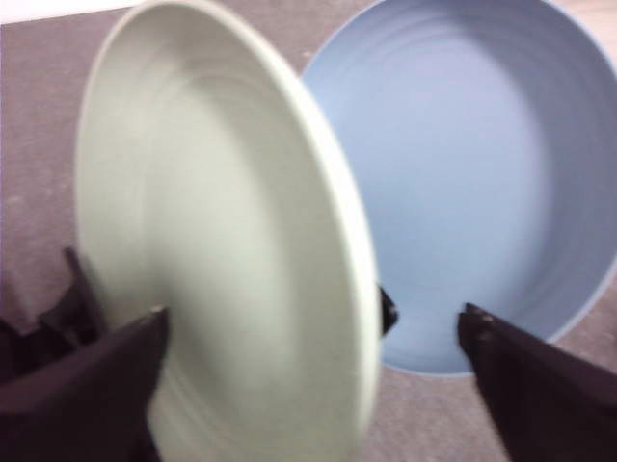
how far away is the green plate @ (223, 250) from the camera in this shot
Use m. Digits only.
0.192
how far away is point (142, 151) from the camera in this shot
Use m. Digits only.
0.220
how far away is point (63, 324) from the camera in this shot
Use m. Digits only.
0.241
